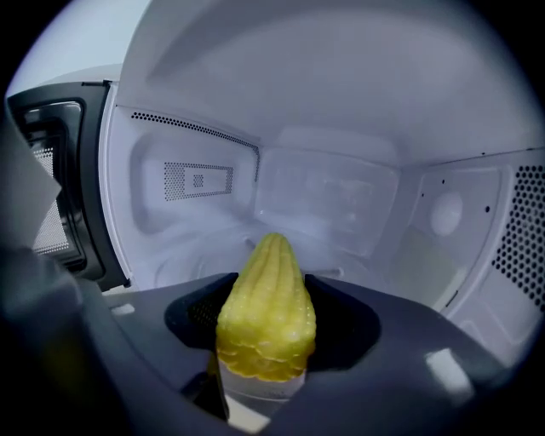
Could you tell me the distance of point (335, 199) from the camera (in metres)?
0.242

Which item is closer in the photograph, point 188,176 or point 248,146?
point 188,176

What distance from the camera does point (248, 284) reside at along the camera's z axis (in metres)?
0.076

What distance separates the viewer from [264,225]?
30.0 cm

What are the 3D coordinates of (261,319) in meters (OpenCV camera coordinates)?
(-0.006, 0.056, 0.057)

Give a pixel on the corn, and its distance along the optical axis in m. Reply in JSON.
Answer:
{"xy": [265, 311], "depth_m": 0.061}

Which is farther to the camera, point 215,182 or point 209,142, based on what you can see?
point 215,182

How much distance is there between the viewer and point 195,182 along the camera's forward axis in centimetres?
19.5

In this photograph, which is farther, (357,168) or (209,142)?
(357,168)

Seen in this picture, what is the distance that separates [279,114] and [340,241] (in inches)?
9.71

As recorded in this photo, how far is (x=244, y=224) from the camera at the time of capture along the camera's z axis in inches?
11.33

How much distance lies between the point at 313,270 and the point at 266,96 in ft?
0.753

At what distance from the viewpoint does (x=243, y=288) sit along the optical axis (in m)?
0.074

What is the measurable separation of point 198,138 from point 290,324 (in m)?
0.229

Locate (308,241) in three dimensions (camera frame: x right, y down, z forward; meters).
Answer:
(0.074, 0.056, 0.254)

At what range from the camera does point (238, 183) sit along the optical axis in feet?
0.934

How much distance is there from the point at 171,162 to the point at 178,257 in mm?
132

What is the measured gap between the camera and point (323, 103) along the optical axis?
105 mm
